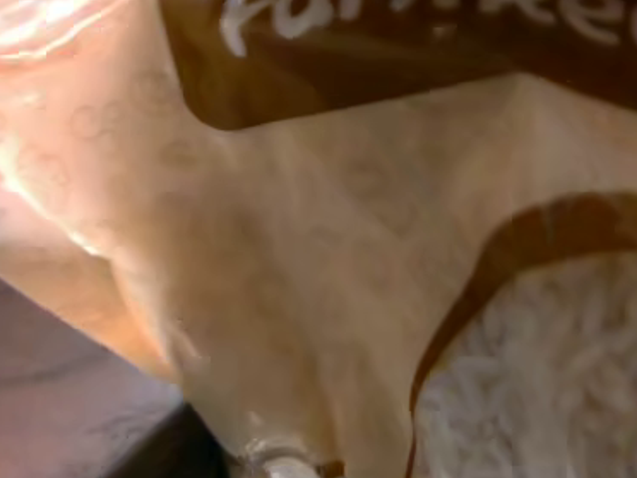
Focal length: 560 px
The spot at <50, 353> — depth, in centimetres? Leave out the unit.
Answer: 11.2
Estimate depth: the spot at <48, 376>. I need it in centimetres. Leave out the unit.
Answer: 11.4
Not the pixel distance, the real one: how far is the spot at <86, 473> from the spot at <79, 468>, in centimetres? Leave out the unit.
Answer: 0.2
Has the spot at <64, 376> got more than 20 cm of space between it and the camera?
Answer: nope
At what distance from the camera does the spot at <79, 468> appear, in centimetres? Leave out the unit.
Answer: 12.2
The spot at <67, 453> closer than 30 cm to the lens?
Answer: yep
